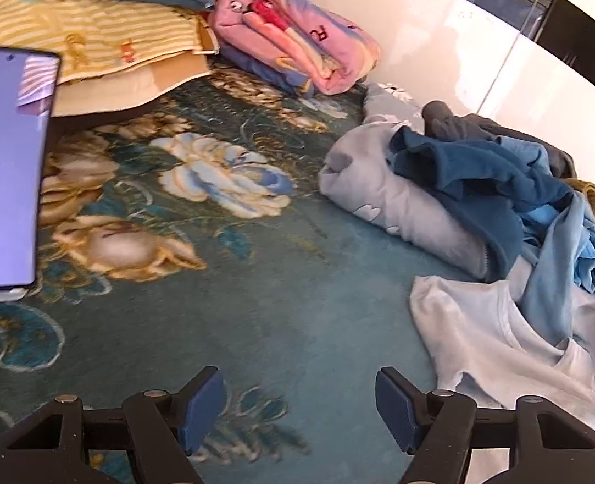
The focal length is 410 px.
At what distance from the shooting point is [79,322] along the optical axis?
0.25 metres

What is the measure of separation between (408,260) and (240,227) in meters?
0.21

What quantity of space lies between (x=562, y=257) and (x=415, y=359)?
309mm

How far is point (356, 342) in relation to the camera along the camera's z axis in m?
0.34

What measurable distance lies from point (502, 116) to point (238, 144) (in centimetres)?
149.7

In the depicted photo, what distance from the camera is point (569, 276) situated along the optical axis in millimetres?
476

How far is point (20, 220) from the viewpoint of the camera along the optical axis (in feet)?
0.73

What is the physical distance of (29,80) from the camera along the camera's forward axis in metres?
0.20

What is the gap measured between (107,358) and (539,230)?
0.58 m

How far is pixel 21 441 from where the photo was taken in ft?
0.22

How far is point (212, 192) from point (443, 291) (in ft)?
0.92

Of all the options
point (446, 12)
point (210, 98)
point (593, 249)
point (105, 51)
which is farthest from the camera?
point (446, 12)

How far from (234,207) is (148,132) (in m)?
0.18

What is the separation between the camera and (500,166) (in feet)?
1.62

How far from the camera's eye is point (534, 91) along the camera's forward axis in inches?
60.27

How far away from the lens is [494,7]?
142.6cm

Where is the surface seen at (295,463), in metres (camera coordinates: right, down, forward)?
(-0.002, 0.132, 0.222)

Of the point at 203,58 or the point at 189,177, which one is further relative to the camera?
the point at 203,58

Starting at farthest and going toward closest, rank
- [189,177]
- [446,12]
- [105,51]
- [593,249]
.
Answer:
[446,12], [593,249], [189,177], [105,51]

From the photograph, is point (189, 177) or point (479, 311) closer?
point (479, 311)

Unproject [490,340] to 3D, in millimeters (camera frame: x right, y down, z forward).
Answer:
(209, 103, 399)

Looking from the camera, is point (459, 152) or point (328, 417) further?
point (459, 152)

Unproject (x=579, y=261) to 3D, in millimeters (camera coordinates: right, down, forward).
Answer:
(457, 23, 552)
